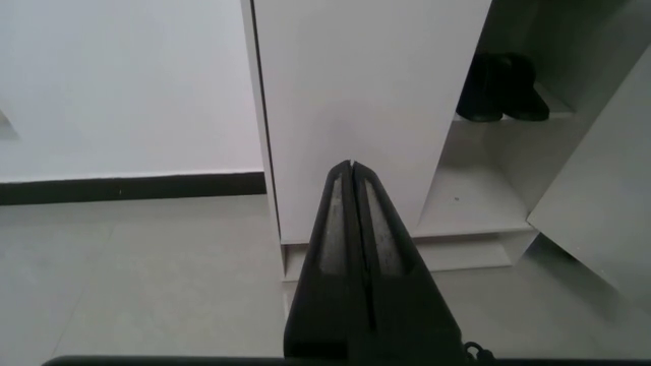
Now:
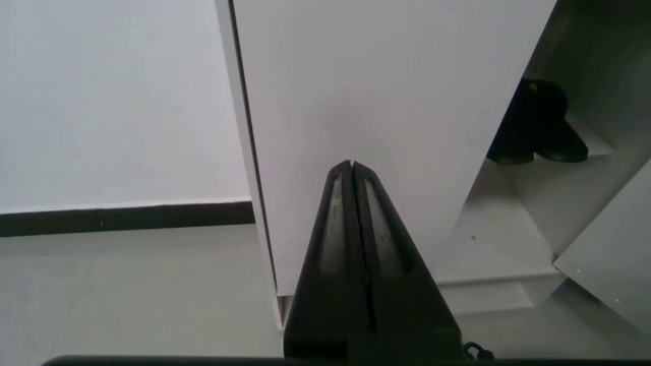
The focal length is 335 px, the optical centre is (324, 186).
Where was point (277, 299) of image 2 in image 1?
[280, 248]
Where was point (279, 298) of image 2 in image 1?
[282, 246]
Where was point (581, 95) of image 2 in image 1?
[547, 67]
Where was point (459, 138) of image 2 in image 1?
[433, 90]
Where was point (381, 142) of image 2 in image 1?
[370, 92]
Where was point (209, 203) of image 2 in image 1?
[218, 173]
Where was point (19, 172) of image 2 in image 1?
[50, 142]
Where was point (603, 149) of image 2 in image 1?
[564, 113]
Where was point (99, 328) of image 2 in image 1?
[122, 281]
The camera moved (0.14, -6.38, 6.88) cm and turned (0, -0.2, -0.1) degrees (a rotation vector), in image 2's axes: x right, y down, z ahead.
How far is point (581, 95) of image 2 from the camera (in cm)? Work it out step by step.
In image 1: (547, 67)
Lens distortion: small
With the camera's turn undone = (547, 67) rotated by (0, 0.2, 0.1) degrees = (549, 67)
Parallax in x = 549 - 581 = -32 px
Pixels from centre = 549 - 324 = 225 px
Depth = (focal length * move right - pixels from centre * move ahead) / parallax = (335 * 0.14 - 225 * 6.88) / (-32) = (46.9 - 1548) / (-32) = -1501.1 / (-32) = 46.9 cm
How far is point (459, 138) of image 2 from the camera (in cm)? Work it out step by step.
In image 1: (433, 90)
Lens distortion: small
With the camera's turn undone = (433, 90) rotated by (0, 0.2, 0.1) degrees = (434, 90)
Parallax in y = 90 - 138 = -48 px
Pixels from centre = 90 - 186 = -96 px
Depth = (focal length * move down - pixels from centre * move ahead) / parallax = (335 * (-6.38) - (-96) * 6.88) / (-48) = (-2137.3 - (-660.48)) / (-48) = -1476.82 / (-48) = 30.8 cm
